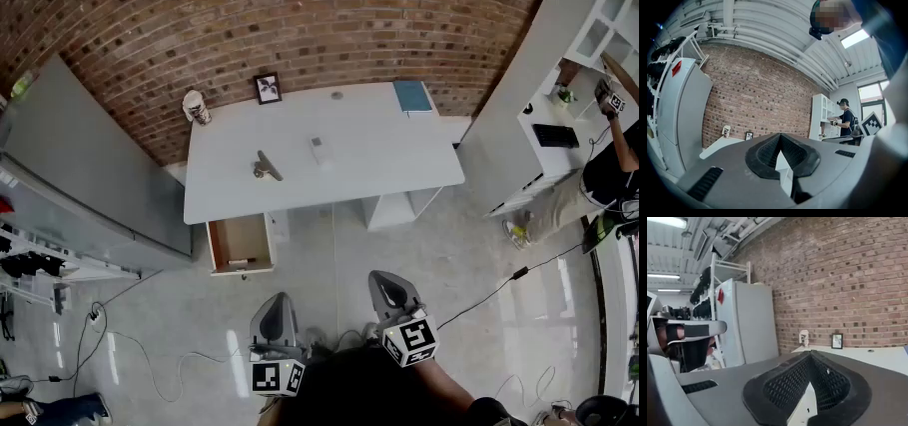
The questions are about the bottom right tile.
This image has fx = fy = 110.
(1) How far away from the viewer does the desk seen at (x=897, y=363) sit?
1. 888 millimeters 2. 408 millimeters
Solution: 2
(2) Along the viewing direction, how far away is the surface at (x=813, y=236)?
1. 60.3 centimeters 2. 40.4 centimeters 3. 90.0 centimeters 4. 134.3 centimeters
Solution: 3
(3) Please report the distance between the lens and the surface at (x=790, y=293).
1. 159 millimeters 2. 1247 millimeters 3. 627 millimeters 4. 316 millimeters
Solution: 2
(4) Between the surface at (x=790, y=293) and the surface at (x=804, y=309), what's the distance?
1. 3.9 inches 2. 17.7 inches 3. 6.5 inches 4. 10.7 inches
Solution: 4
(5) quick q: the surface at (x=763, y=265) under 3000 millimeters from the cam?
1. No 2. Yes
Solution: 2
